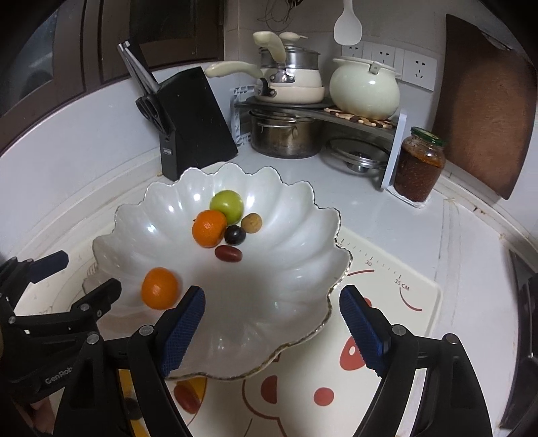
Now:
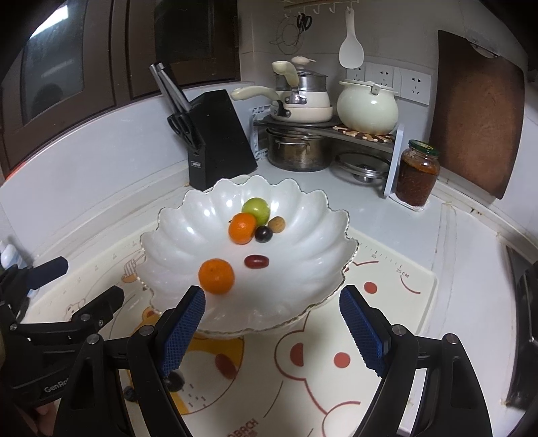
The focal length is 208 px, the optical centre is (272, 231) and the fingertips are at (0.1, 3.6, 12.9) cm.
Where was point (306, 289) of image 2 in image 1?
[283, 310]
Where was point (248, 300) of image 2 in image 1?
[212, 320]
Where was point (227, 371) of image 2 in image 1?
[189, 404]
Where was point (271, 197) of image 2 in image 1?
[247, 189]
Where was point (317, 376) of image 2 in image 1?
[293, 415]
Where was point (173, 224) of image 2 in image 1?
[131, 224]
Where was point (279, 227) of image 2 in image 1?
[255, 226]
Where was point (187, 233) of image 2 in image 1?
[147, 234]
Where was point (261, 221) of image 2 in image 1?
[232, 219]
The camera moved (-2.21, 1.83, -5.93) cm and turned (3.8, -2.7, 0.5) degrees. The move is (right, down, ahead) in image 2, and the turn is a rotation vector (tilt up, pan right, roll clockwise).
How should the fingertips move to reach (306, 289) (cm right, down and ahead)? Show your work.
In image 1: (283, 310)
Lens distortion: small
Corrected for the turn = (283, 310) rotated by (-3.8, 2.7, -0.5) degrees = (294, 326)
Parallax in y = 326 - 289 = 37 px
Pixels from centre = 326 - 231 = 95 px
Depth = (focal length * move down - pixels from centre * move ahead) / parallax = (208 * 1.83 - 95 * (-5.93)) / 37 = (380.64 - (-563.35)) / 37 = 943.99 / 37 = 25.5 cm
Right of the camera ~ 4.3 cm
Down from the camera ~ 7.4 cm
From the fingertips = (right, down, depth) - fingertips = (4.3, 7.4, 25.5) - (0.1, 3.6, 12.9) = (4.2, 3.8, 12.6) cm
Is that point where the fingertips would close? no
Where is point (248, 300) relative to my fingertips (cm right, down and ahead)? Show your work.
In image 1: (212, 320)
Lens distortion: too large to triangulate
Depth ~ 24.8 cm
Right of the camera ~ -2.9 cm
Down from the camera ~ 8.6 cm
From the fingertips = (right, down, depth) - fingertips = (-2.9, 8.6, 24.8) - (0.1, 3.6, 12.9) = (-3.0, 5.0, 11.9) cm
Is that point where the fingertips would close? no
